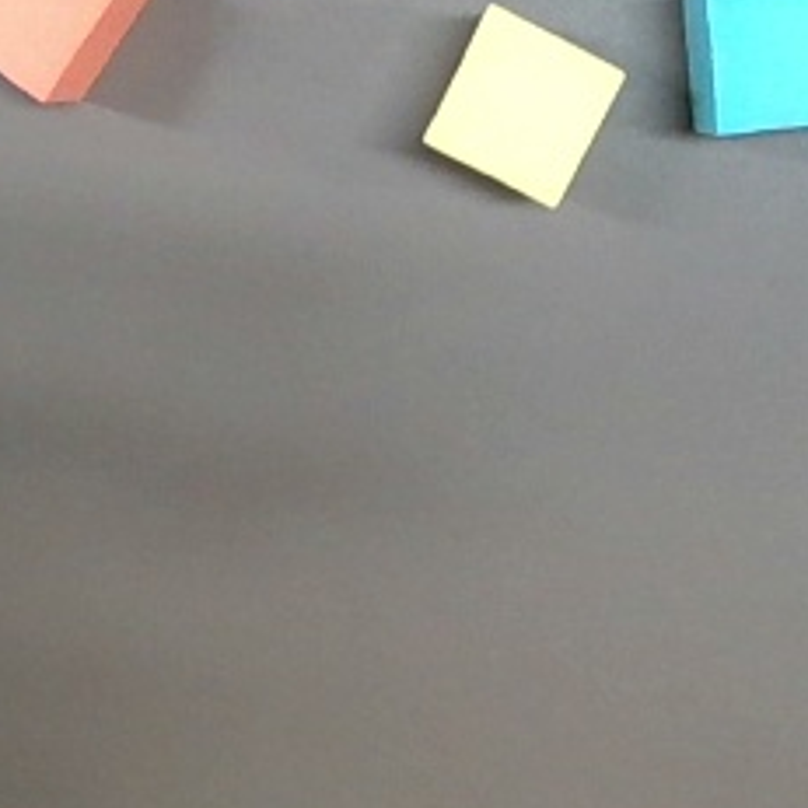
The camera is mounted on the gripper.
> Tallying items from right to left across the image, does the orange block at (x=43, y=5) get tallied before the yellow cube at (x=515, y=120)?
no
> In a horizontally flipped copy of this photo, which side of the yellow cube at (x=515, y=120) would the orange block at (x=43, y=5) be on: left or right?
right
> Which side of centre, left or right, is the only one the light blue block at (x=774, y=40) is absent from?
left
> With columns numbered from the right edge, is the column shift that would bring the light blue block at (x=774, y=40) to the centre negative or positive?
positive
